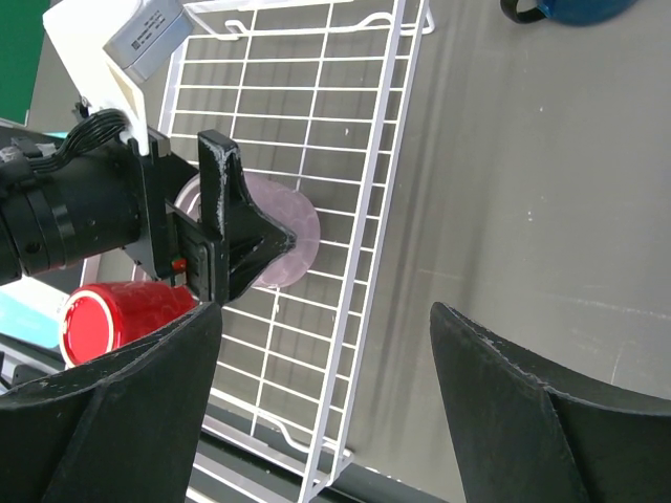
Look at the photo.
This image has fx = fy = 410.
After trading the spots of the red cup at (106, 314) and the grid at (310, 99), which way would the grid at (310, 99) have moved in the picture, right or left?
Left.
If this photo were flipped upside down, would the grid at (310, 99) appear above the red cup at (106, 314)?
No.
In a horizontally mirrored copy of this shot, the red cup at (106, 314) sits on which side of the grid at (310, 99), left or right?
Right.
